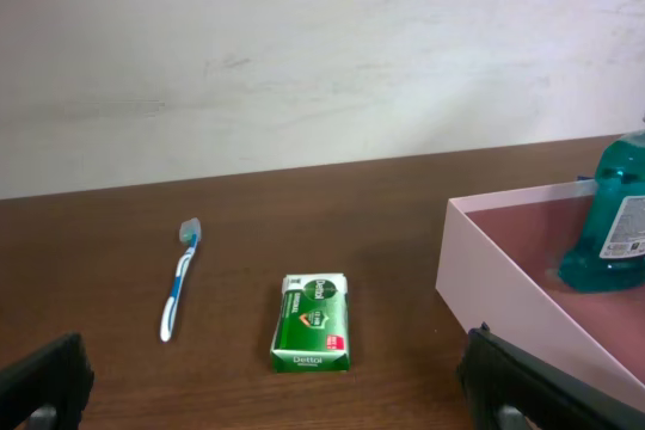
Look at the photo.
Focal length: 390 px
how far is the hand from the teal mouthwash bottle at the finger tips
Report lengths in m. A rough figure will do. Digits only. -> 0.33
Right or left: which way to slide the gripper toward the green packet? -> right
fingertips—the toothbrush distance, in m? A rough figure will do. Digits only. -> 0.39
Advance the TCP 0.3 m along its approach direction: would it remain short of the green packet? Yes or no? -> No.
